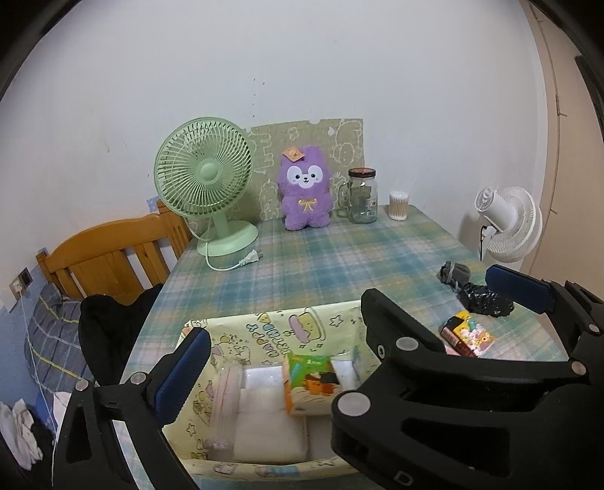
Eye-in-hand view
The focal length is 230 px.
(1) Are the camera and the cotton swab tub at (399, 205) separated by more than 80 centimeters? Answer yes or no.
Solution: no
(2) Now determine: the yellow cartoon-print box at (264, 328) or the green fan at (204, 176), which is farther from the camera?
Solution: green fan
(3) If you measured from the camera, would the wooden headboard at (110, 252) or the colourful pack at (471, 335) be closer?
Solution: colourful pack
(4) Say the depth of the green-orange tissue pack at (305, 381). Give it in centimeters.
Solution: 20.1
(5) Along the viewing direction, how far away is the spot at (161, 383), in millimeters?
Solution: 67
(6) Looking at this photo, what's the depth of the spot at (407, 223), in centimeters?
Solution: 58.4
